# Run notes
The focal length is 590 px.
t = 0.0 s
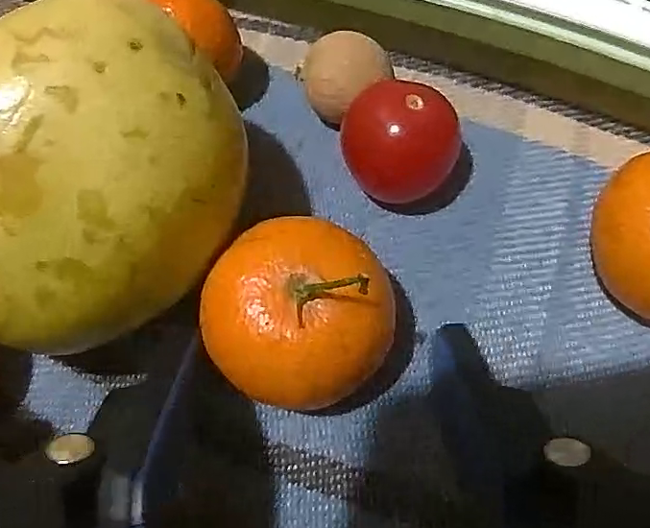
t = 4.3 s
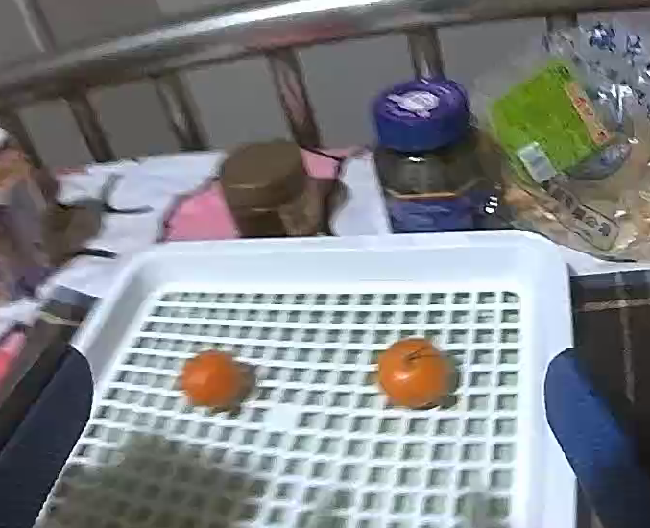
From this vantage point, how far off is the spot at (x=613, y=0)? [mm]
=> 433 millimeters
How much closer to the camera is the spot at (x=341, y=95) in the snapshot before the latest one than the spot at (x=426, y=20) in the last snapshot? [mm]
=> 348 millimeters
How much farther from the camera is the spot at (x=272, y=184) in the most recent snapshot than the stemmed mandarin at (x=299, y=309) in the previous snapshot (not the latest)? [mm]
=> 327 millimeters
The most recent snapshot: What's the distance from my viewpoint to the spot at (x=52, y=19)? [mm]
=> 1265 millimeters
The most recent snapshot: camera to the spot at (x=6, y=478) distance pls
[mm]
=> 78 millimeters
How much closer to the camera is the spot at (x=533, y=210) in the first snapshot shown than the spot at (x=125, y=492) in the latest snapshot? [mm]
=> 174 millimeters
